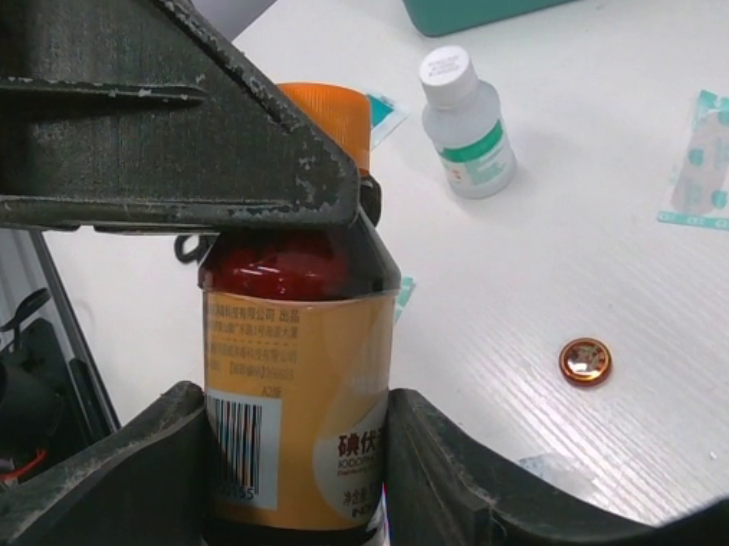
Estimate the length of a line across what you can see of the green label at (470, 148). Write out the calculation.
Actual size ≈ 3.4 cm
Edge pixels: (448, 160), (502, 133)
Size in the image = √((502 − 448)² + (160 − 133)²) = 60 px
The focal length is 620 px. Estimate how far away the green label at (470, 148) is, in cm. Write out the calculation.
Depth = focal length × actual size ÷ size in the image = 620 × 3.4 ÷ 60 = 35.1 cm
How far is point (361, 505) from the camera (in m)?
0.125
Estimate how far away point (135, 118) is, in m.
0.115
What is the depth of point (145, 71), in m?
0.114
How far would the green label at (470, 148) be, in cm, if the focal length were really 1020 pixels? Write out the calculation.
Depth = focal length × actual size ÷ size in the image = 1020 × 3.4 ÷ 60 = 57.8 cm
